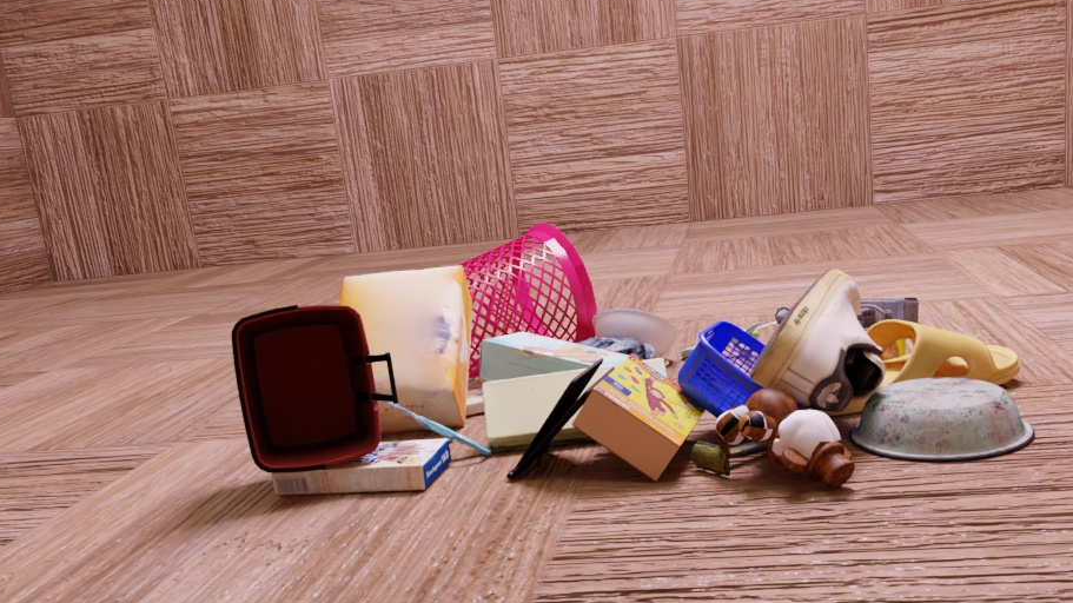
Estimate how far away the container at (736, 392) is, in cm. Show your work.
Edge pixels: (698, 335), (777, 434)
True size parallel to the image plane ≈ 11.9 cm
Apparent size = sqrt((777 - 698)^2 + (434 - 335)^2) = 127 px
Focal length ≈ 1080 px
Depth = focal length * true size / apparent size = 1080 * 11.9 / 127 = 101.2 cm
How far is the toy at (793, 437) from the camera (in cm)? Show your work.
Edge pixels: (720, 416), (853, 471)
True size parallel to the image plane ≈ 11.9 cm
Apparent size = sqrt((853 - 720)^2 + (471 - 416)^2) = 144 px
Depth = focal length * true size / apparent size = 1080 * 11.9 / 144 = 89.2 cm
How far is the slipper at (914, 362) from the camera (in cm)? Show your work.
Edge pixels: (832, 414), (1014, 378)
True size parallel to the image plane ≈ 18.9 cm
Apparent size = sqrt((1014 - 832)^2 + (414 - 378)^2) = 186 px
Depth = focal length * true size / apparent size = 1080 * 18.9 / 186 = 109.7 cm
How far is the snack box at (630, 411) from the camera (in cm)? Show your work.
Edge pixels: (595, 383), (683, 444)
True size parallel to the image plane ≈ 9.7 cm
Apparent size = sqrt((683 - 595)^2 + (444 - 383)^2) = 107 px
Depth = focal length * true size / apparent size = 1080 * 9.7 / 107 = 97.9 cm
